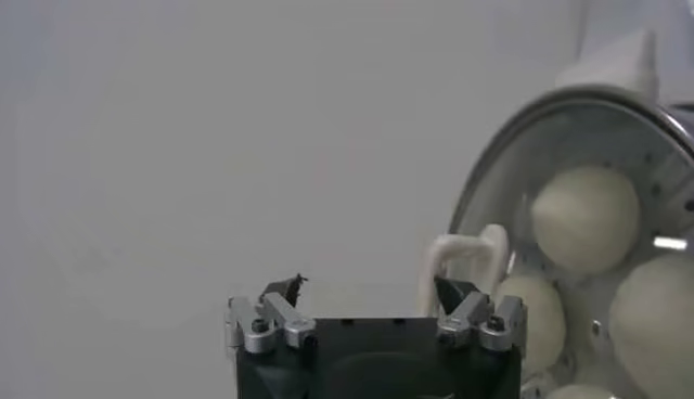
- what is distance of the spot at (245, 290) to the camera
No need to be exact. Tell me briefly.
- Looks like 50 cm.
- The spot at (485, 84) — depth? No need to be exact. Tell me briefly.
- Its depth is about 52 cm.
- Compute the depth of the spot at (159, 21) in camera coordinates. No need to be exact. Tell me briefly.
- Roughly 49 cm from the viewpoint.
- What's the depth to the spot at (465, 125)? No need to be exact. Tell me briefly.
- Around 51 cm.
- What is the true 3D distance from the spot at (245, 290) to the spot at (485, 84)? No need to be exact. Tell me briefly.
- It's about 45 cm.
